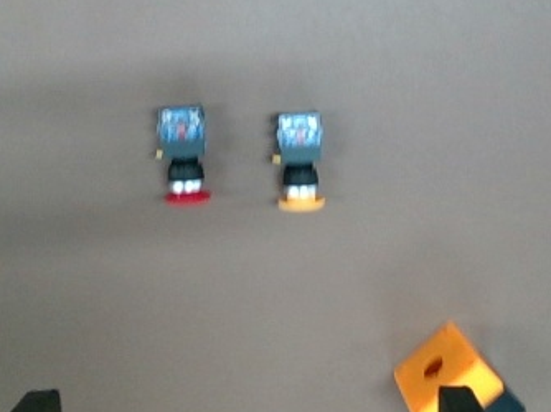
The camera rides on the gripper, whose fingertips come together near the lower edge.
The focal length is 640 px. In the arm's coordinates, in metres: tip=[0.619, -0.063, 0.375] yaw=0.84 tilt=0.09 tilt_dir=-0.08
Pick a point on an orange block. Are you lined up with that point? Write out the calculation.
Orange block: at (444, 361)
Where the gripper would land: (250, 155)
Offset right in the image ≈ 0.159 m
Offset up in the image ≈ -0.174 m
Image right, in the arm's axes = (cos(yaw), sin(yaw)) = (cos(0.84), sin(0.84)) = (0.667, 0.745)
Image up, in the arm's axes = (-sin(yaw), cos(yaw)) = (-0.745, 0.667)
Move = offset right × image right + offset up × image up = 0.159 × (0.667, 0.745) + (-0.174) × (-0.745, 0.667) = (0.236, 0.002) m
Goal = tip + move = (0.619, -0.063) + (0.236, 0.002) = (0.855, -0.061) m
Distance to move = √(0.236² + 0.002²) = 0.236 m
Lined up (within 0.02 m)? 0.236 ≥ 0.02, so no
